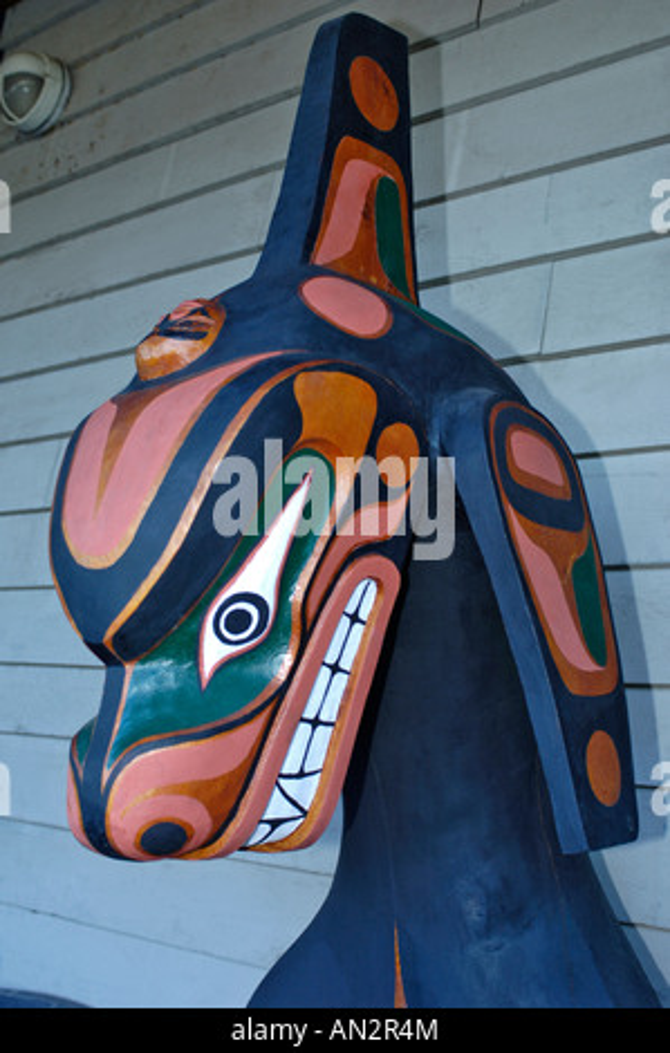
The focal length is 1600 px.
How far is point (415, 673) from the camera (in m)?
2.385
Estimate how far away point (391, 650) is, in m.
2.400
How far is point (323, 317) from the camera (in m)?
2.416
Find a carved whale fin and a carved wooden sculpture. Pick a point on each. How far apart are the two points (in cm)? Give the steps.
Carved whale fin: pixel (554, 612), depth ≈ 227.3 cm
Carved wooden sculpture: pixel (355, 608), depth ≈ 231.8 cm
Difference across the image ≈ 28.3 cm
Depth difference = 231.8 − 227.3 = 4.5 cm
Distance = √(difference across the image² + depth difference²) = √(28.3² + 4.5²) = 28.7 cm
